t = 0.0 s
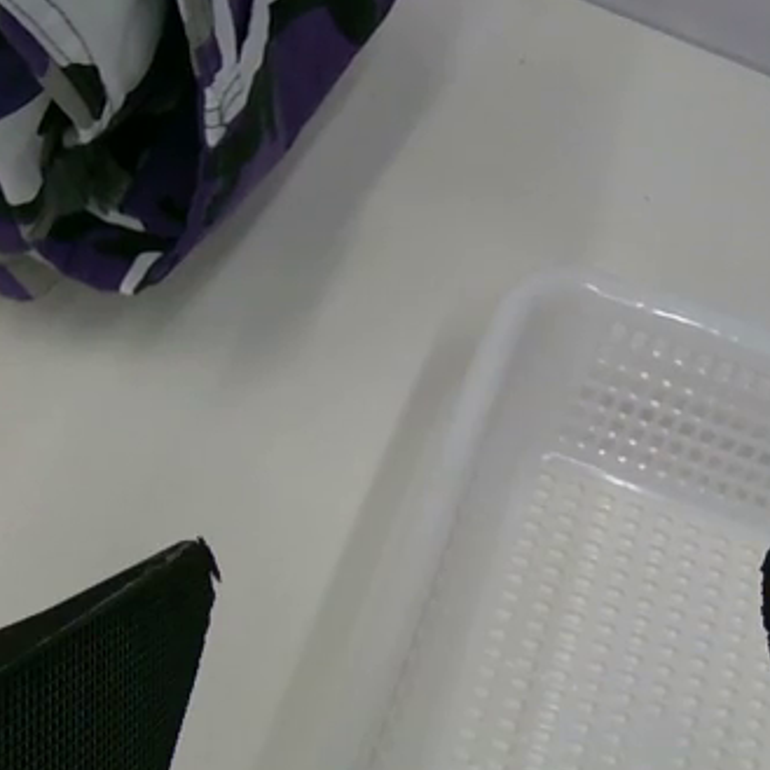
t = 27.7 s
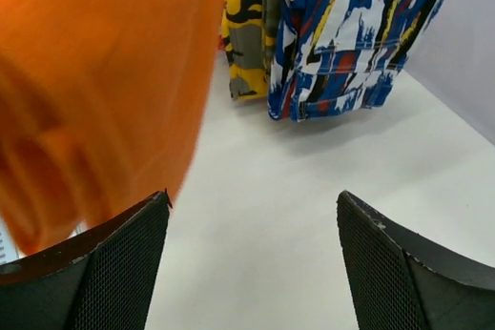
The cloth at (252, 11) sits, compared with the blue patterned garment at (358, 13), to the left in the photo.
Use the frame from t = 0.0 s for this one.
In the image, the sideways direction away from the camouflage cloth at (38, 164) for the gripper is right.
